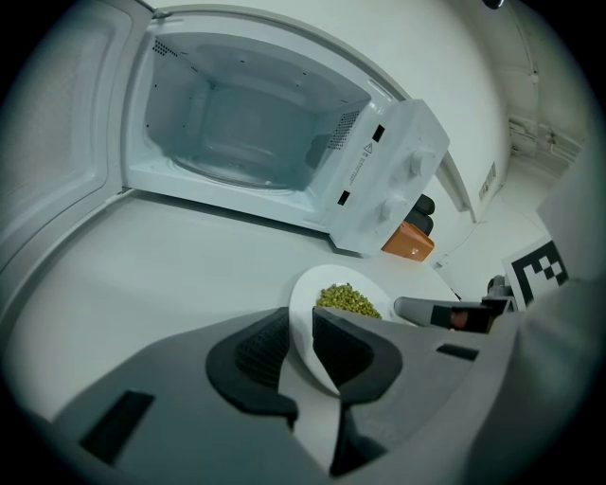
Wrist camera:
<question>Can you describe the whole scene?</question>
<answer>A white microwave stands on a white surface with its door wide open and nothing inside. In front of it, a gripper with dark fingers is at a white plate holding a small heap of green food. An orange-brown object and a black-and-white square marker can be seen to the right.</answer>
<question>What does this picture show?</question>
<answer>A gripper is at a white dish of small green pieces of food, in front of an open, empty microwave.</answer>
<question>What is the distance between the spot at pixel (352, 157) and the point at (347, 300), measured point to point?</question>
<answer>179 mm</answer>
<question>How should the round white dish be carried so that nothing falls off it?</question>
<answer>Keep it level and move slowly.</answer>
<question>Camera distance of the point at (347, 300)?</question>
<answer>146 mm</answer>
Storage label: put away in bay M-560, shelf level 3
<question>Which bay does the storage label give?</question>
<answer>M-560</answer>
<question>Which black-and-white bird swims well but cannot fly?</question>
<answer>The penguin</answer>
